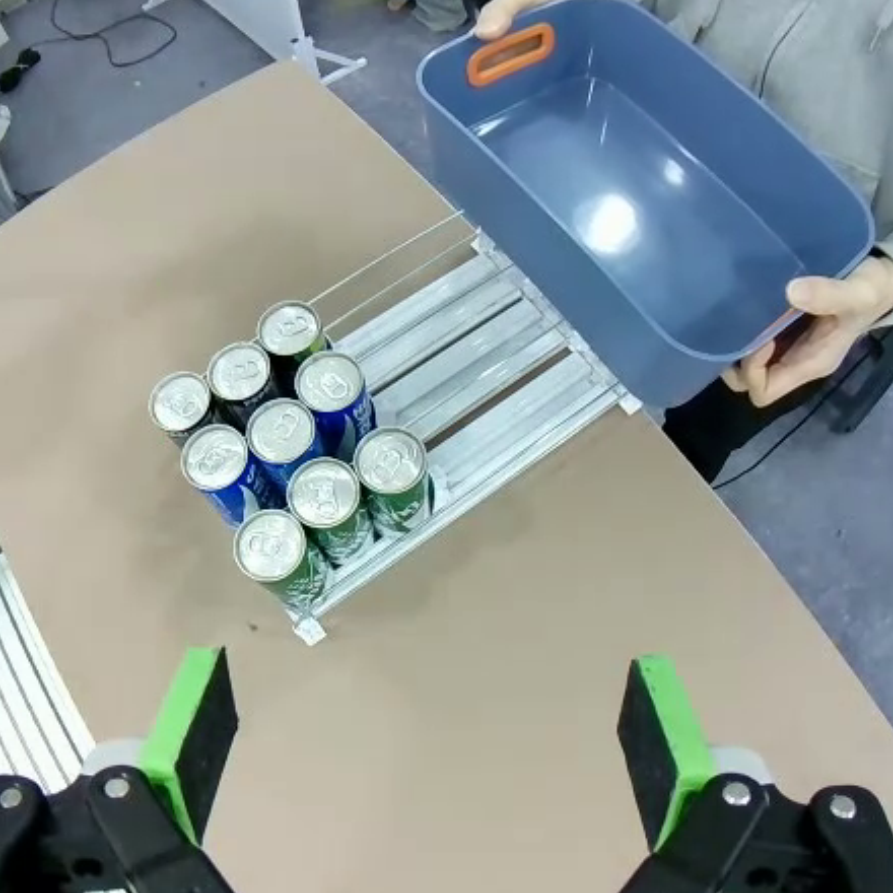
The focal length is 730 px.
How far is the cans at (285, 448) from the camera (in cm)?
52.6
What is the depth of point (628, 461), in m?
0.656
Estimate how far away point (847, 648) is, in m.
1.425
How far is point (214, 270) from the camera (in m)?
0.755
